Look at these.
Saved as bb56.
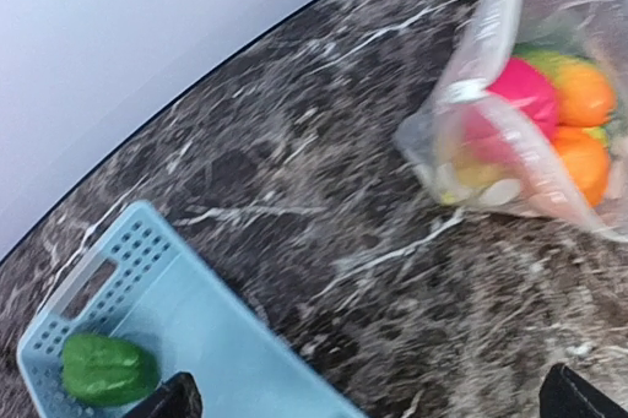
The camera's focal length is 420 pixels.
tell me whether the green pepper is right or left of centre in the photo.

left

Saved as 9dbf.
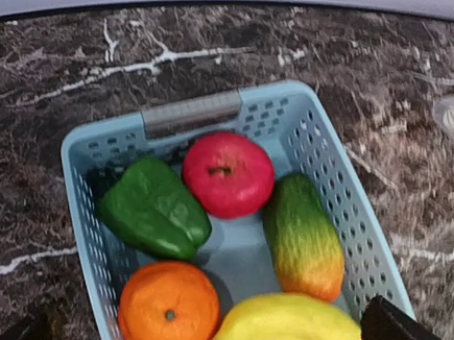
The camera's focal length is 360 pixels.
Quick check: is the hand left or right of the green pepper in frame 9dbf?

right

